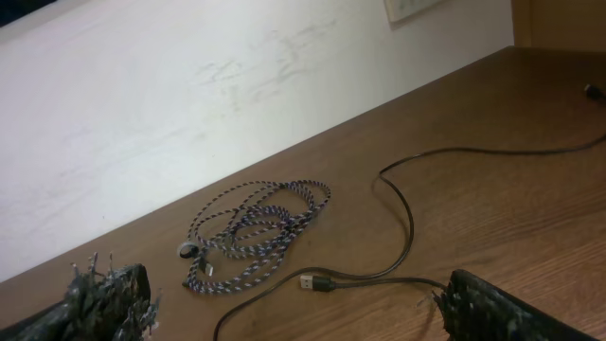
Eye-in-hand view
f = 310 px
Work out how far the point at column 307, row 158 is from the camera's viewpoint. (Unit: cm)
56.0 centimetres
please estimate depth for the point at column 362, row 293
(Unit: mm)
283 millimetres
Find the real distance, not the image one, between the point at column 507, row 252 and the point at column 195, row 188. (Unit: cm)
54.9 centimetres
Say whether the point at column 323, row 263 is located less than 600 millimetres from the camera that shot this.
yep
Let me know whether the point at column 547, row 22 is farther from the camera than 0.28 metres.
yep
